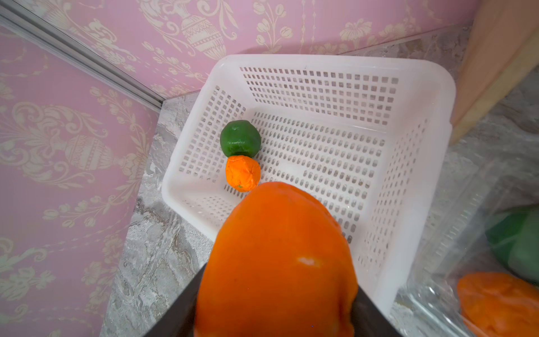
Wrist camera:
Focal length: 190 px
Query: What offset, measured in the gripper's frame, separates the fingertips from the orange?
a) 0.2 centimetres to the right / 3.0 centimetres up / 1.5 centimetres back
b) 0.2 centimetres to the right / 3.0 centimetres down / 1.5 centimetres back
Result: a
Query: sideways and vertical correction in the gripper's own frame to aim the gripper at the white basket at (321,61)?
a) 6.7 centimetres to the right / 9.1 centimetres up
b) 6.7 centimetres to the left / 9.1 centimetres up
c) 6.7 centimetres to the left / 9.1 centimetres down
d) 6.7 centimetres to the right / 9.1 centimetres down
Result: a
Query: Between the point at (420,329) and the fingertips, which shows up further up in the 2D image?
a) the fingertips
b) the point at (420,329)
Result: a
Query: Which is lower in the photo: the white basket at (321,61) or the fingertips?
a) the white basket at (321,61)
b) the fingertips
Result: b
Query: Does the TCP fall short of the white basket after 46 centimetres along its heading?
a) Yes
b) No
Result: b
